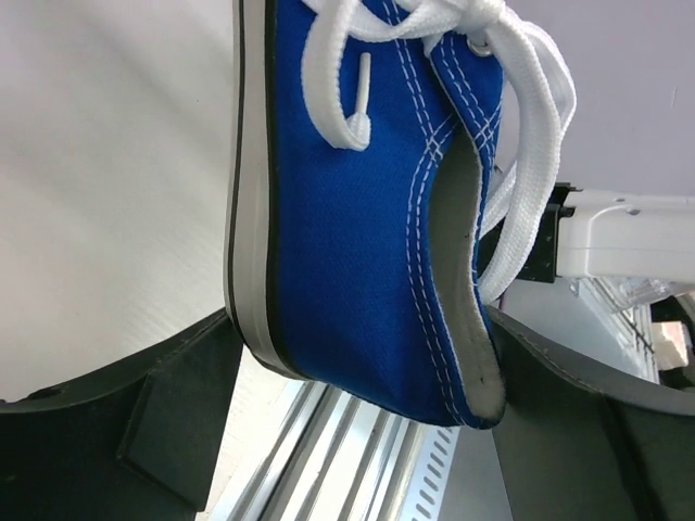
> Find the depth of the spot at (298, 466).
282 mm
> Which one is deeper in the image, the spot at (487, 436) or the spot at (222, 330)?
The spot at (487, 436)
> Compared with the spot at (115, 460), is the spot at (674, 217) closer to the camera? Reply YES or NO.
NO
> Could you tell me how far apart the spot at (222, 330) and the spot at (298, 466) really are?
192 mm
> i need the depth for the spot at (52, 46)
275 mm
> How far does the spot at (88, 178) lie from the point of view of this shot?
260 mm
